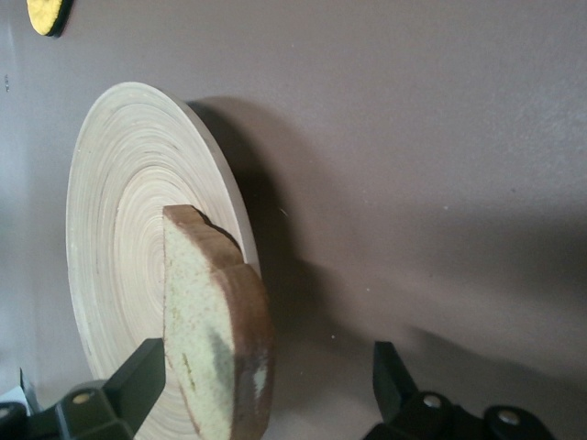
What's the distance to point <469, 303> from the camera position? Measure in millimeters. Its depth is about 152 millimetres.
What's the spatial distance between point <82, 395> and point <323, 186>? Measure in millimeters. That's roughly 142 millimetres.
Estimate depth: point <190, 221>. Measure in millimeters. About 224 millimetres from the camera.
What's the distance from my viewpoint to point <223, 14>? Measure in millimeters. Around 241 millimetres.
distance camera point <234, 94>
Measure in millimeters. 241 millimetres, roughly.
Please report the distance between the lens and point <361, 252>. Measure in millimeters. That's 186 millimetres.
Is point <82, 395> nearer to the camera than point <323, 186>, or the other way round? Point <82, 395>, I think.
